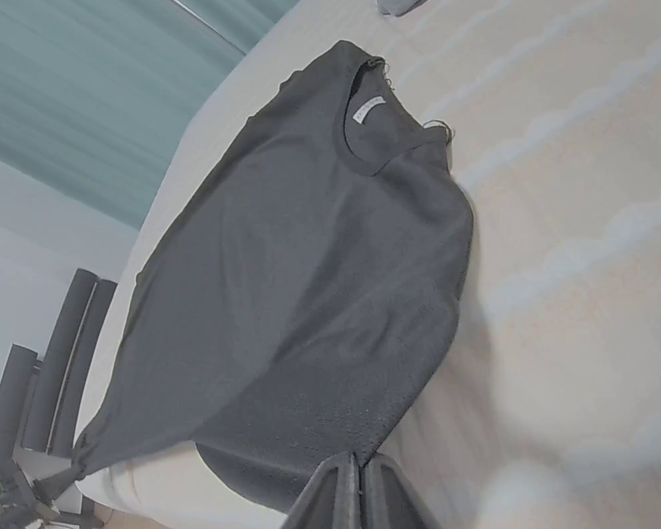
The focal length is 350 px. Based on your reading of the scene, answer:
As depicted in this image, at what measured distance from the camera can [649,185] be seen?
10.8 cm

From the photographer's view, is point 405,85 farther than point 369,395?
Yes

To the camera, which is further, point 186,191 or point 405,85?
point 186,191

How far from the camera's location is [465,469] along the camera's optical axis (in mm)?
118

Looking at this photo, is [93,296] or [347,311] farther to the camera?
[93,296]

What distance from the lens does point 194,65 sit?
153.0 cm

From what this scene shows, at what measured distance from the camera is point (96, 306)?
6.828 ft

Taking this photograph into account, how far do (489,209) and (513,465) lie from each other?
0.390 ft

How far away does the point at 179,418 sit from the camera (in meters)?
0.289

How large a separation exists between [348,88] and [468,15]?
0.448ft

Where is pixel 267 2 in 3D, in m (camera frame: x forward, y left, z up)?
(1.303, 0.290, 1.148)

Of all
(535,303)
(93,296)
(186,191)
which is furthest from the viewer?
(93,296)

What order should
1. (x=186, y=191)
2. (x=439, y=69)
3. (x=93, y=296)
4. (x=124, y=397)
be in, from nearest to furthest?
(x=439, y=69)
(x=124, y=397)
(x=186, y=191)
(x=93, y=296)

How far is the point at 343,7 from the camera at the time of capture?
55.9cm

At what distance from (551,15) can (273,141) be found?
1.105ft

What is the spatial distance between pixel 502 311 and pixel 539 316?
0.016 meters

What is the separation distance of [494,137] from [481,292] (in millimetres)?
97

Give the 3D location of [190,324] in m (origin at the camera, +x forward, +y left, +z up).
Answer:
(0.364, 0.155, -0.065)

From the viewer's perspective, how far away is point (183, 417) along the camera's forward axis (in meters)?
0.282

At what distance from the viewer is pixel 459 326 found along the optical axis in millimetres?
149

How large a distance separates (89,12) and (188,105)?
70.3cm

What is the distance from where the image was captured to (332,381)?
0.167 metres

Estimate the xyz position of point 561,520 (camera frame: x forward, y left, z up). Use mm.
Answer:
(89, -82, -92)
